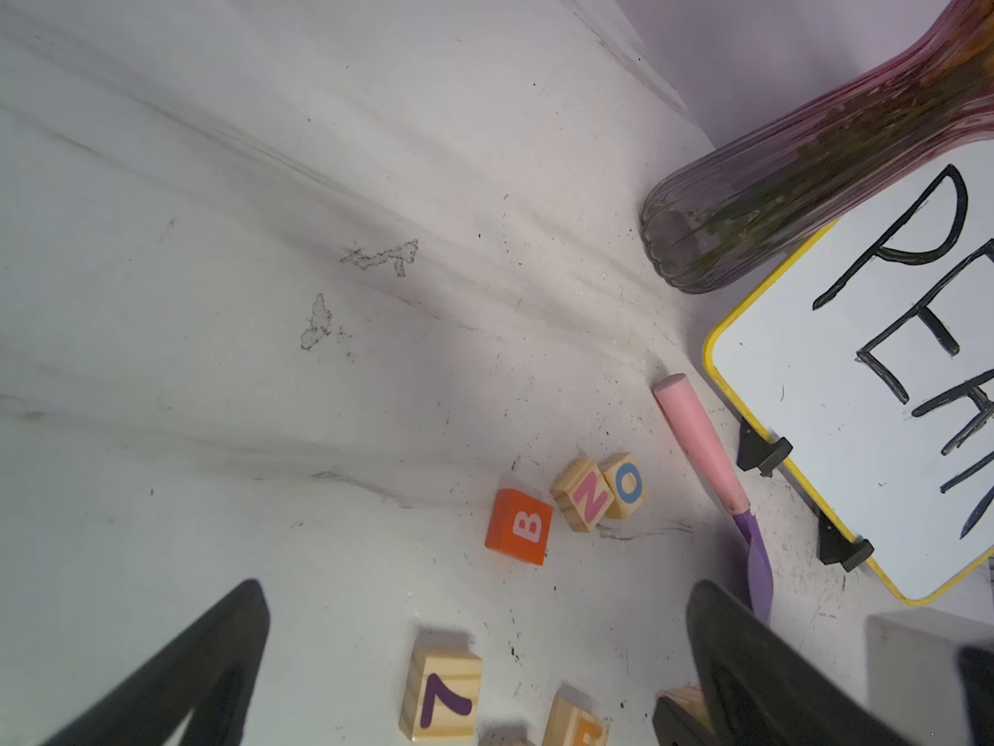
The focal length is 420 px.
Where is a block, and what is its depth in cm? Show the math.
Pixel: (519, 526)
Opposite edges: (491, 519), (548, 532)
Span in pixels = sqrt((548 - 491)^2 + (532 - 519)^2) = 58 px
Real span: about 3.2 cm
Distance from the camera = focal length * real span / span in pixels = 420 * 3.2 / 58 = 23.2 cm
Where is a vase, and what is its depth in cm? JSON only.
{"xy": [850, 159], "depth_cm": 26.2}
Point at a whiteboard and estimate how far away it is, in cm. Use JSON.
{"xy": [855, 371], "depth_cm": 34.2}
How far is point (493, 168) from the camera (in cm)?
29.2
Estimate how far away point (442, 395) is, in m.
0.231
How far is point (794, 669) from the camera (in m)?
0.068
